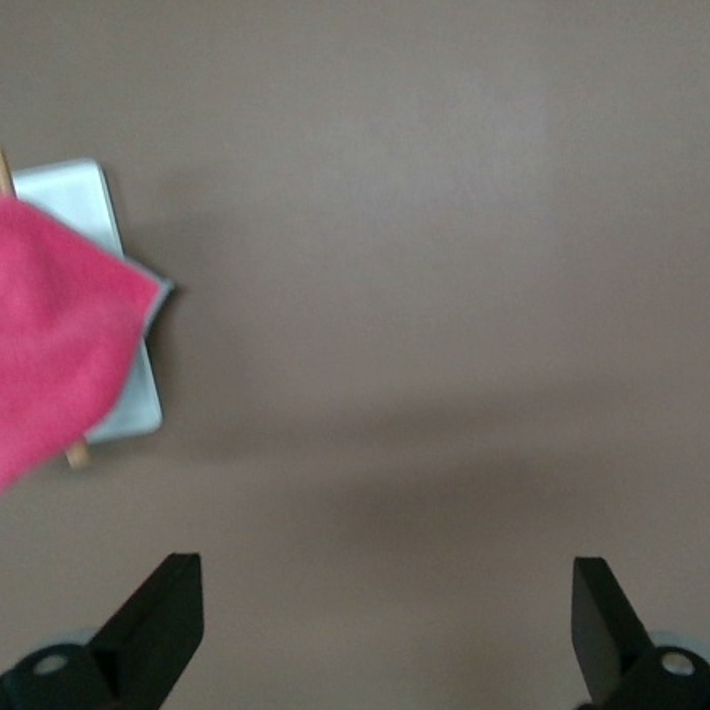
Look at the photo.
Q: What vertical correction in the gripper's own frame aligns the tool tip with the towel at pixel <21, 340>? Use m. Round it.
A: Move 0.03 m up.
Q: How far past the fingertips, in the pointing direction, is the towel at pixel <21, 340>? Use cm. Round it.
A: 30 cm from the fingertips.
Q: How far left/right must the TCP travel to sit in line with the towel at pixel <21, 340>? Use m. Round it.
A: About 0.29 m to the left, I think.
